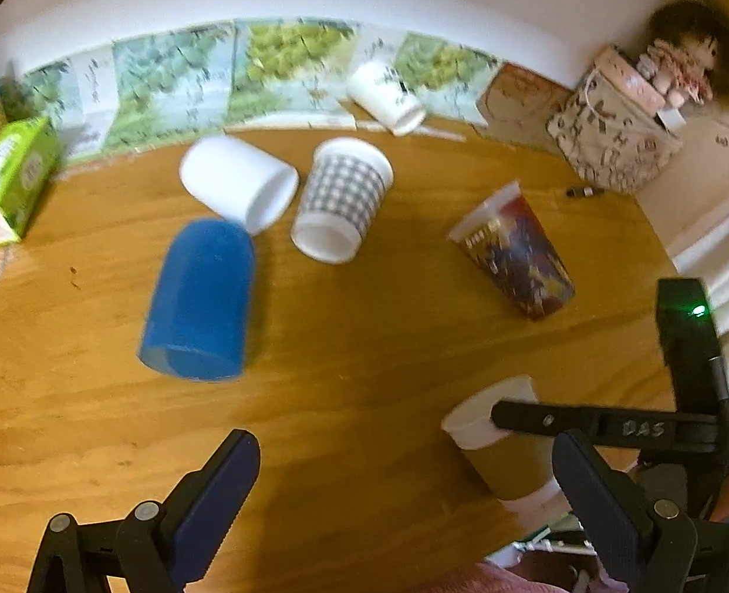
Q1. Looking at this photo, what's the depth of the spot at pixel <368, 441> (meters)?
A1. approximately 0.239 m

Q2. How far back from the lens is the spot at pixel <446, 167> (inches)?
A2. approximately 16.0 in

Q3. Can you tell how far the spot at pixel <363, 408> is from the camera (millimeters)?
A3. approximately 249 mm

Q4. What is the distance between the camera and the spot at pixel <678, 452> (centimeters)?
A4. approximately 10.9 cm

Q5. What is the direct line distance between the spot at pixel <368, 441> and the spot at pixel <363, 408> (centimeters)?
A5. approximately 2.4 cm

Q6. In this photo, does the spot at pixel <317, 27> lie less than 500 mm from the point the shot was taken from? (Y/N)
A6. Y

